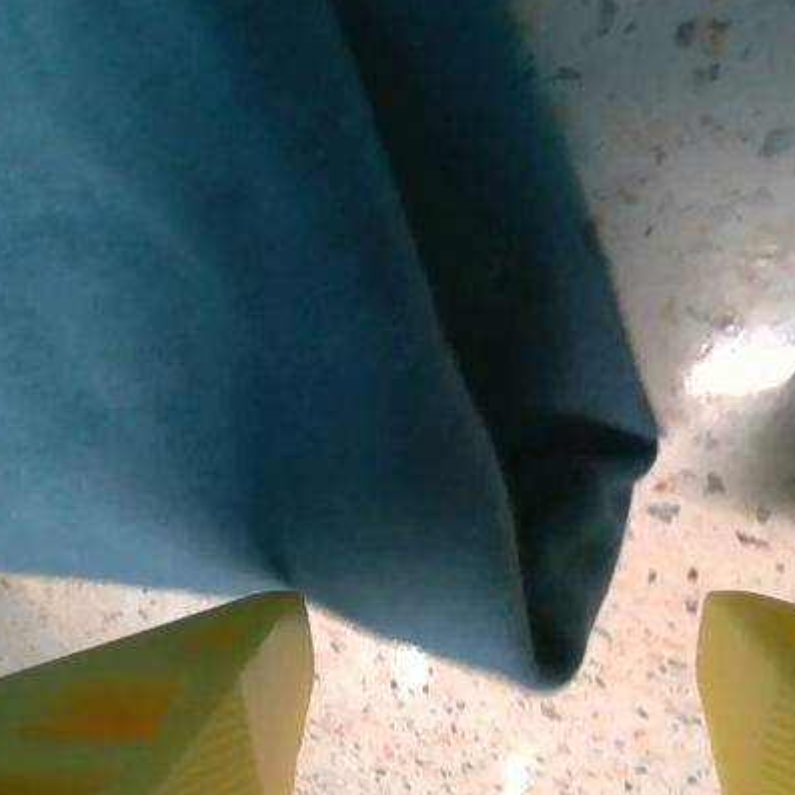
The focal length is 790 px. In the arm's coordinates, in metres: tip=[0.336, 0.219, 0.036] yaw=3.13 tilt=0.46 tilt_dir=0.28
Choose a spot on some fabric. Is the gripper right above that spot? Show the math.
Fabric: at (233, 309)
Where the gripper would land: (538, 563)
Offset right in the image ≈ -0.043 m
Offset up in the image ≈ 0.027 m
Image right, in the arm's axes = (cos(yaw), sin(yaw)) = (cos(3.13), sin(3.13)) = (-1.000, 0.012)
Image up, in the arm's axes = (-sin(yaw), cos(yaw)) = (-0.012, -1.000)
Move = offset right · image right + offset up · image up = -0.043 · (-1.000, 0.012) + 0.027 · (-0.012, -1.000) = (0.043, -0.028) m
Target = tip + move = (0.336, 0.219) + (0.043, -0.028) = (0.379, 0.191) m
Distance to move = √(0.043² + (-0.028)²) = 0.051 m
Lined up (within 0.02 m)? 0.051 ≥ 0.02, so no
